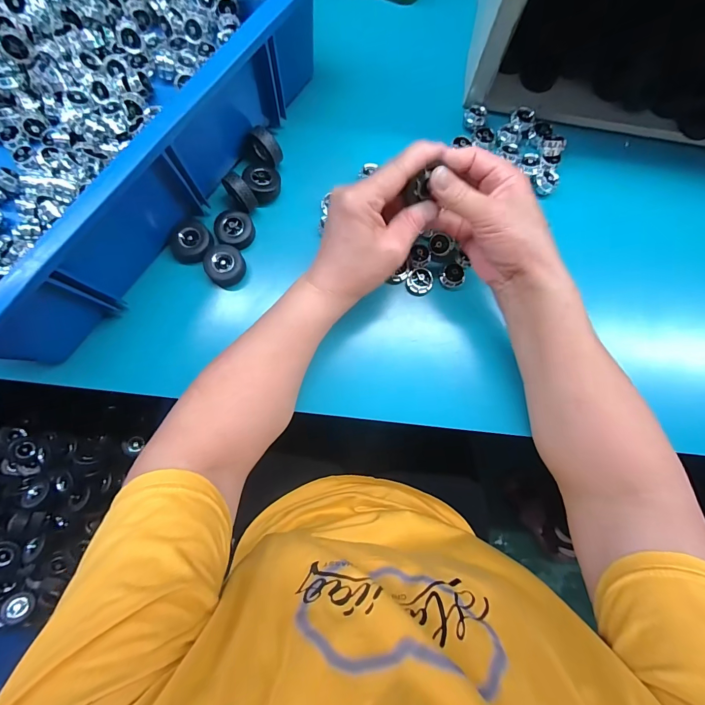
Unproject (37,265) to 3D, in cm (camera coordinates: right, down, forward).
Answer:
(-21.9, -6.1, 25.1)

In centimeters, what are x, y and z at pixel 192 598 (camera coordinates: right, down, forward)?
(-9.5, 14.6, 21.4)

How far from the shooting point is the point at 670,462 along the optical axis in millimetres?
278

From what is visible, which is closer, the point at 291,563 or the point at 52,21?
the point at 291,563

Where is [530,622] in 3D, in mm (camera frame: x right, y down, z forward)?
(124, 188, 251)

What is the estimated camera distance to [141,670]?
175mm

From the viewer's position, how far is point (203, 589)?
22.2 centimetres

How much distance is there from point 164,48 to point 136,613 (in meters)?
0.500

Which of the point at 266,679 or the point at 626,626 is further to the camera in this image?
the point at 626,626

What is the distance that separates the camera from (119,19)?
1.205ft

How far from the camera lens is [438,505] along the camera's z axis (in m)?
0.480

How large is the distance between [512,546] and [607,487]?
956 millimetres

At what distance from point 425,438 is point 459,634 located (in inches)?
14.76

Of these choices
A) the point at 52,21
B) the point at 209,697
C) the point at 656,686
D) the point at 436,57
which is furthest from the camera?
the point at 436,57

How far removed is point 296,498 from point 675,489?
385 millimetres

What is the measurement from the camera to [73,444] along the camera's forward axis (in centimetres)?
50.9

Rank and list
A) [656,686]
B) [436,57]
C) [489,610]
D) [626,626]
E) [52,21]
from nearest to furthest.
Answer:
1. [656,686]
2. [626,626]
3. [489,610]
4. [52,21]
5. [436,57]

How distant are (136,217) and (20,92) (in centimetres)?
19.7

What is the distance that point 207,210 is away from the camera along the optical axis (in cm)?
36.7

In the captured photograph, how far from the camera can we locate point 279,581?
0.255 metres

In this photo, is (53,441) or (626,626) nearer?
(626,626)

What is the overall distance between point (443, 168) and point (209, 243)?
23.2 cm

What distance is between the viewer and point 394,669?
0.668ft
